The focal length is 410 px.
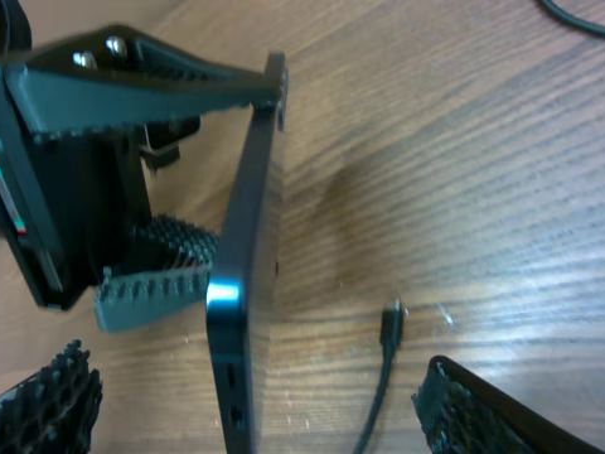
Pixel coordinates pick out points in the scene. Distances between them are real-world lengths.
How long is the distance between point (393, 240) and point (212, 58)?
271mm

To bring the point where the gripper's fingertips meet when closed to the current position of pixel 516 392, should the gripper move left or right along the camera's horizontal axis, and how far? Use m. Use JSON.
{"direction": "right", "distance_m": 0.113}

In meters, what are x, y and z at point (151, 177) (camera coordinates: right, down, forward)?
(-0.151, -0.050, 0.397)

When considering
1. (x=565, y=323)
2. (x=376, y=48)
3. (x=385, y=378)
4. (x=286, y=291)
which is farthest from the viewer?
(x=376, y=48)

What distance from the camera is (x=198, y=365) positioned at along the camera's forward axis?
0.306 m

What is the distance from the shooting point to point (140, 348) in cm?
34.0

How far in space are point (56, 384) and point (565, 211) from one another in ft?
0.775

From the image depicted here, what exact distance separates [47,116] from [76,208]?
0.044 meters

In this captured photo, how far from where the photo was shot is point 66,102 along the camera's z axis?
12.2cm

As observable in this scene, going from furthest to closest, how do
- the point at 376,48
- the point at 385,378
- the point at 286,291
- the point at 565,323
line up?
the point at 376,48 > the point at 286,291 > the point at 385,378 > the point at 565,323

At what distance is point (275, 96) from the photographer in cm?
13.8

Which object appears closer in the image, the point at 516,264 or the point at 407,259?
the point at 516,264

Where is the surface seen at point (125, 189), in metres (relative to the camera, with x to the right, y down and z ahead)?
(-0.083, -0.017, 0.185)

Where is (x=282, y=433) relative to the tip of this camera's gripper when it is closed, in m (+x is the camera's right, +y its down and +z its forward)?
(-0.004, 0.097, 0.165)

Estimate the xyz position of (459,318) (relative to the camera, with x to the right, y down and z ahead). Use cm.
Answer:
(8.5, 5.0, 23.0)

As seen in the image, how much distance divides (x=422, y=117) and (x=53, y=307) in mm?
238

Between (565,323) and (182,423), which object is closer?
(565,323)

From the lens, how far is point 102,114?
0.413ft

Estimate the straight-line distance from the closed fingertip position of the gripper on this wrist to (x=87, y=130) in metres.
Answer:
0.097

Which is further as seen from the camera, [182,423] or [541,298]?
[182,423]

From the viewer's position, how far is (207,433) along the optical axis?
28.6 centimetres

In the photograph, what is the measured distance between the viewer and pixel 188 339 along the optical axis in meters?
0.318

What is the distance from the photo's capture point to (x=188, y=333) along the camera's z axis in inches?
12.58

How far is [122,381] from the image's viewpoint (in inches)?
13.39

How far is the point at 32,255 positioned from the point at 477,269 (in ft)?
0.716

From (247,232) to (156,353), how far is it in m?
0.280

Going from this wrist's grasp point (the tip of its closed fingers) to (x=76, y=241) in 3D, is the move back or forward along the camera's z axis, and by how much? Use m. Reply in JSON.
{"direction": "forward", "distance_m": 0.064}
